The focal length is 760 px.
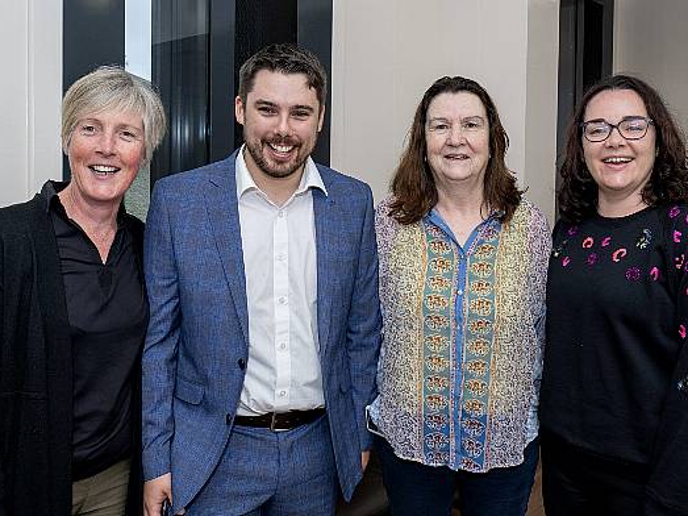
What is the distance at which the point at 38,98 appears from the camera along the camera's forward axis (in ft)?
7.67

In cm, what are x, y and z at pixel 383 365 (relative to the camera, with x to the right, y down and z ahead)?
(11, 29, 205)

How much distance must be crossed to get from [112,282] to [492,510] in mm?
1132

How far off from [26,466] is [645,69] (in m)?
6.16

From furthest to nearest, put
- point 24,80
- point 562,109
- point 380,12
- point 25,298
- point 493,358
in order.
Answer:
point 562,109 > point 380,12 > point 24,80 > point 493,358 > point 25,298

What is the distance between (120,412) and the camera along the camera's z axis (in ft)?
5.83

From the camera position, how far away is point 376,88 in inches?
154

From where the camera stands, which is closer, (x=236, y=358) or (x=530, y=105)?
(x=236, y=358)

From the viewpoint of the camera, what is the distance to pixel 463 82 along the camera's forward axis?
1970mm

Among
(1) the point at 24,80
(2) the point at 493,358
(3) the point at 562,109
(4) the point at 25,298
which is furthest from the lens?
(3) the point at 562,109

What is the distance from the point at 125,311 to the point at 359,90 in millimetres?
2354

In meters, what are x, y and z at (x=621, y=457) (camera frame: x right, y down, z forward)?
(0.63, 0.46, 1.73)

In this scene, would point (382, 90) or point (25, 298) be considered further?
point (382, 90)

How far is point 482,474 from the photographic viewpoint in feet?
6.52

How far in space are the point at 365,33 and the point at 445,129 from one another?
2.02m

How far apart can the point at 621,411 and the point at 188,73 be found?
2099mm

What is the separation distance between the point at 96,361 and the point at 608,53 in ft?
17.6

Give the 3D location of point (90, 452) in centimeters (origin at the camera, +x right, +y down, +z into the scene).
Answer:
(-57, 44, 172)

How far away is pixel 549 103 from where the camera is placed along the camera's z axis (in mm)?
4660

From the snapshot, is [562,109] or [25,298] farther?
[562,109]

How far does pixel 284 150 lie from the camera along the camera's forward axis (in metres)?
1.82

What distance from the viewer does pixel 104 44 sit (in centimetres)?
254

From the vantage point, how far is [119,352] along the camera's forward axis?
5.73 ft
